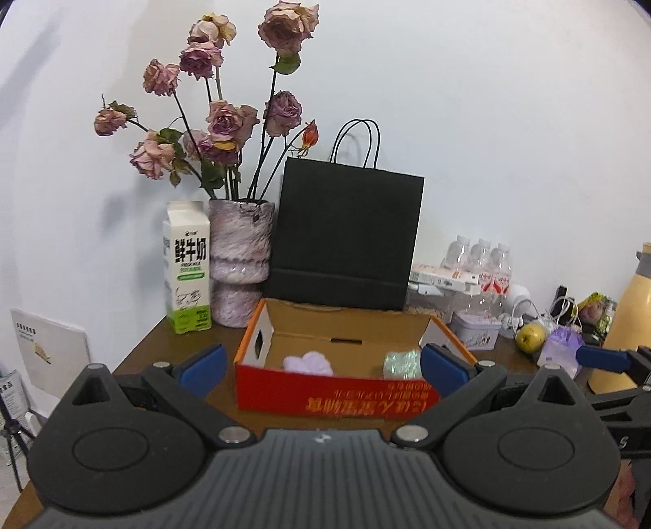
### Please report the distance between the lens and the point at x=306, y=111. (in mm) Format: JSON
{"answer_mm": 575}

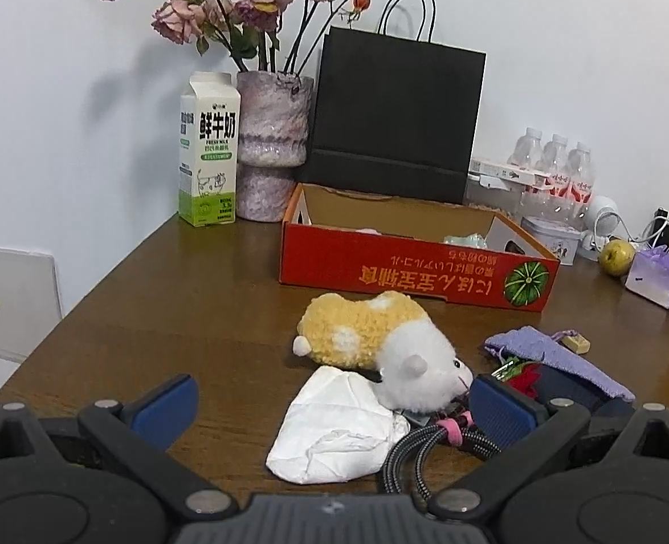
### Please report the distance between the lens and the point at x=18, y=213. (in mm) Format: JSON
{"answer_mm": 766}

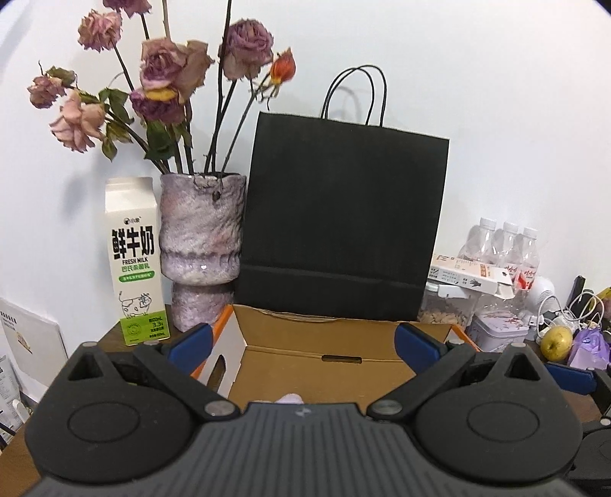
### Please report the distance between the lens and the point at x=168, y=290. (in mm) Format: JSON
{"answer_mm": 415}

